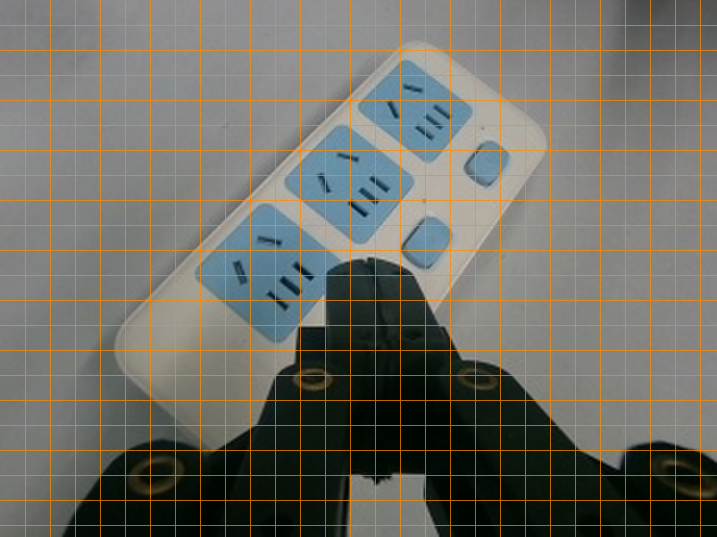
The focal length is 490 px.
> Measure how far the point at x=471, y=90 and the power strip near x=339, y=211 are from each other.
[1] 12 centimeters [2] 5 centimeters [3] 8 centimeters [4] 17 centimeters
[3] 8 centimeters
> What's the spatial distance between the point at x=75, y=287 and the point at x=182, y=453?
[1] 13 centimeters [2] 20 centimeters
[1] 13 centimeters
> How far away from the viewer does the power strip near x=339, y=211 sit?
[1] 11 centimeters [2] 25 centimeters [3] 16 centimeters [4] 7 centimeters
[3] 16 centimeters
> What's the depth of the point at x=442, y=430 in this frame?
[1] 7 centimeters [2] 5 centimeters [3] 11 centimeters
[1] 7 centimeters
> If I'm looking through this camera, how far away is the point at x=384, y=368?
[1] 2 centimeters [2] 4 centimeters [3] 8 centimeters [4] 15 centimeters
[3] 8 centimeters
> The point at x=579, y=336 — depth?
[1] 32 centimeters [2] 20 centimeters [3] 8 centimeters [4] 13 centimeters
[2] 20 centimeters
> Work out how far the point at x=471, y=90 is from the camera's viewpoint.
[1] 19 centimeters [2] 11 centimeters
[1] 19 centimeters
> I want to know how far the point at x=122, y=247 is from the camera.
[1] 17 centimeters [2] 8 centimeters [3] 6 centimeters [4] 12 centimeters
[1] 17 centimeters
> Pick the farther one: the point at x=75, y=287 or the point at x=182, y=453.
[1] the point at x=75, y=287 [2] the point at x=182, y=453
[1] the point at x=75, y=287
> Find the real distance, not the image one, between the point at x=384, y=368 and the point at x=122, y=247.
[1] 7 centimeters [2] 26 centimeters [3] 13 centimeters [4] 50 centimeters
[3] 13 centimeters
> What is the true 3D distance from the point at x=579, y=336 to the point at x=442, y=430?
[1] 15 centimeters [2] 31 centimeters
[1] 15 centimeters
